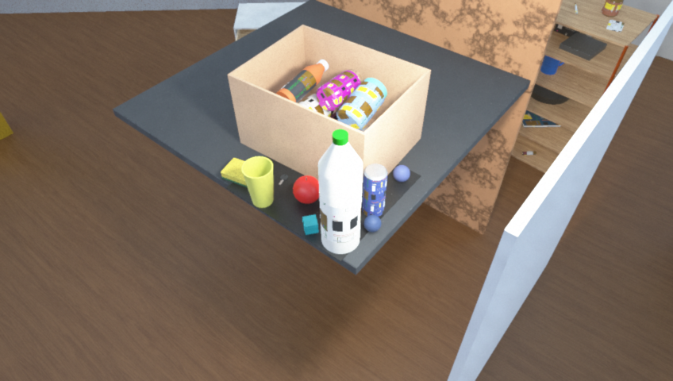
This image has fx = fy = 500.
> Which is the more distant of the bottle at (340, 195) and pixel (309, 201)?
Pixel (309, 201)
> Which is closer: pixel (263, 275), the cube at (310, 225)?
The cube at (310, 225)
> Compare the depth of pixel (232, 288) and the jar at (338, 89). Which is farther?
Pixel (232, 288)
